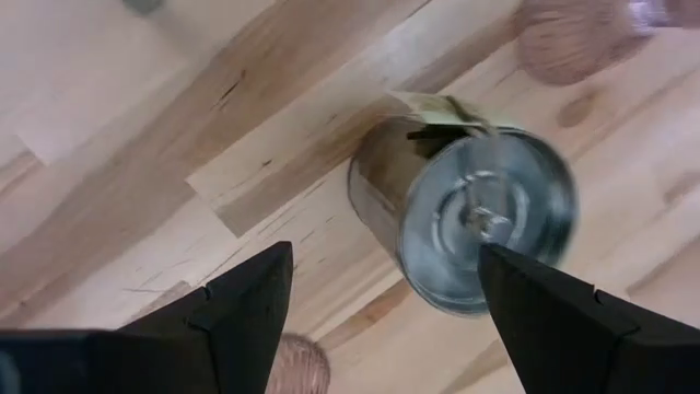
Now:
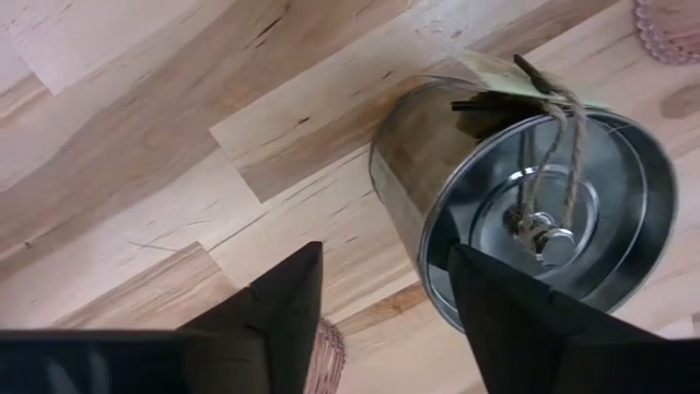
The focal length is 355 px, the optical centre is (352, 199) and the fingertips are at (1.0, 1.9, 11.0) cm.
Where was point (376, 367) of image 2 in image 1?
[360, 376]
